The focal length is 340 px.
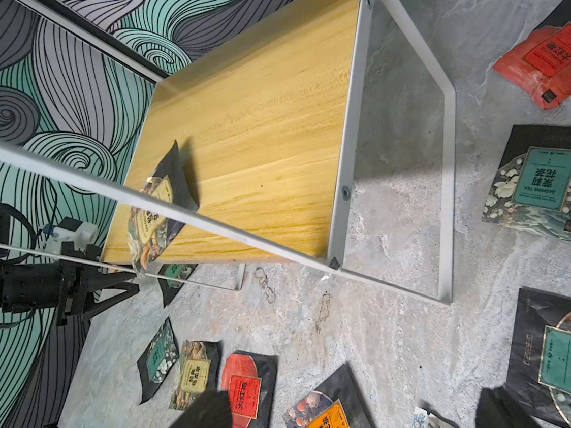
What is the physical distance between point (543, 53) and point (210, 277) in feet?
1.531

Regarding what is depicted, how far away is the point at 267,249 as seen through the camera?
6.00 inches

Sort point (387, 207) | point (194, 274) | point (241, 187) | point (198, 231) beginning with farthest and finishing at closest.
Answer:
point (194, 274) > point (387, 207) > point (198, 231) > point (241, 187)

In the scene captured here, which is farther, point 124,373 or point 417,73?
point 124,373

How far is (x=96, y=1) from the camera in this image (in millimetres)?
748

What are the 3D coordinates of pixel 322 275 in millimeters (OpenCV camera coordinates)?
(44, 63, 374)

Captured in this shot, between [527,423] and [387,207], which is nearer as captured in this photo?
[527,423]

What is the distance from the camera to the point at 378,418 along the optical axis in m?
0.288

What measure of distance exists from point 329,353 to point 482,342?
149mm

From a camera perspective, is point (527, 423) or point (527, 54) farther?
point (527, 54)

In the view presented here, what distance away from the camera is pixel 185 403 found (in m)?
0.468

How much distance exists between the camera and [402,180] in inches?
13.20

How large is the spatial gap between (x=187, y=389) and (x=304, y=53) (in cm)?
41.8

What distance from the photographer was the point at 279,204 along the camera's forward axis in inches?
8.16

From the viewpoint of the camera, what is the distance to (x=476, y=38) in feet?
1.049

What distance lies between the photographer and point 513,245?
24.6cm

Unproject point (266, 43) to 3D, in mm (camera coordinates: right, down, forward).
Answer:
(-12, -127, 279)

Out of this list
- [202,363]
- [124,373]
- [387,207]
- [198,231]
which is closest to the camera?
[198,231]

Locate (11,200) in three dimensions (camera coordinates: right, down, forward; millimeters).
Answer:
(-490, -24, 729)

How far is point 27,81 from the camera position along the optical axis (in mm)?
751

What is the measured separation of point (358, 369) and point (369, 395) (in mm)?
23

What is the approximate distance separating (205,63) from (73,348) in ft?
2.174

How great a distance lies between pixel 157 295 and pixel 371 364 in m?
0.410
